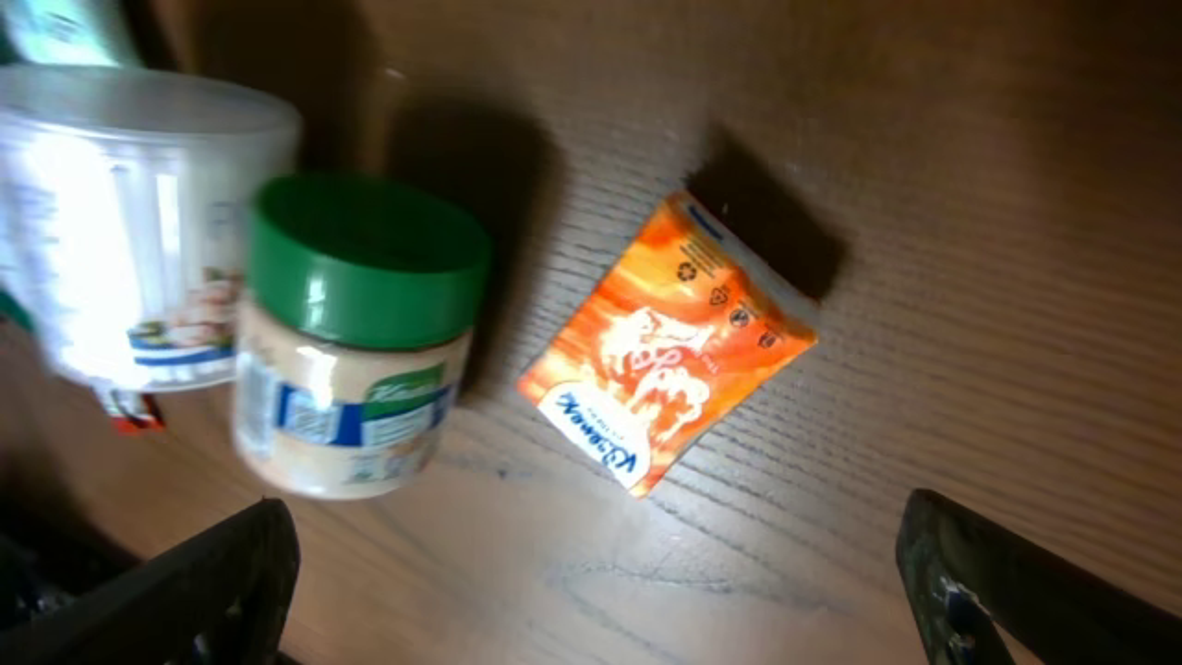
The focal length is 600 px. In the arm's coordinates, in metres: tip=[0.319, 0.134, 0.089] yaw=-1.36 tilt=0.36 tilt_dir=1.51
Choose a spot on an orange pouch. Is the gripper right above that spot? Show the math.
Orange pouch: at (684, 333)
Going straight down, the gripper lands at: (676, 386)
Error right in the image: about 0.001 m
Error up in the image: about 0.015 m
Image right, in the arm's axes = (cos(yaw), sin(yaw)) = (cos(-1.36), sin(-1.36)) = (0.209, -0.978)
Image up, in the arm's axes = (-sin(yaw), cos(yaw)) = (0.978, 0.209)
Move = error right * image right + error up * image up = 0.001 * (0.209, -0.978) + 0.015 * (0.978, 0.209) = (0.015, 0.002) m
Target = tip + move = (0.319, 0.134) + (0.015, 0.002) = (0.334, 0.136) m
Distance to move = sqrt(0.015^2 + 0.002^2) = 0.015 m
Lined up (within 0.02 m)? 0.015 < 0.02, so yes
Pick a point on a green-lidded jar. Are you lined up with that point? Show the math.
Green-lidded jar: at (372, 255)
Going straight down, the gripper lands at: (676, 386)
Error right in the image: about -0.074 m
Error up in the image: about 0.033 m
Image right, in the arm's axes = (cos(yaw), sin(yaw)) = (cos(-1.36), sin(-1.36)) = (0.209, -0.978)
Image up, in the arm's axes = (-sin(yaw), cos(yaw)) = (0.978, 0.209)
Move = error right * image right + error up * image up = -0.074 * (0.209, -0.978) + 0.033 * (0.978, 0.209) = (0.017, 0.079) m
Target = tip + move = (0.319, 0.134) + (0.017, 0.079) = (0.336, 0.213) m
Distance to move = sqrt(0.017^2 + 0.079^2) = 0.081 m
Lined up (within 0.02 m)? 0.081 >= 0.02, so no
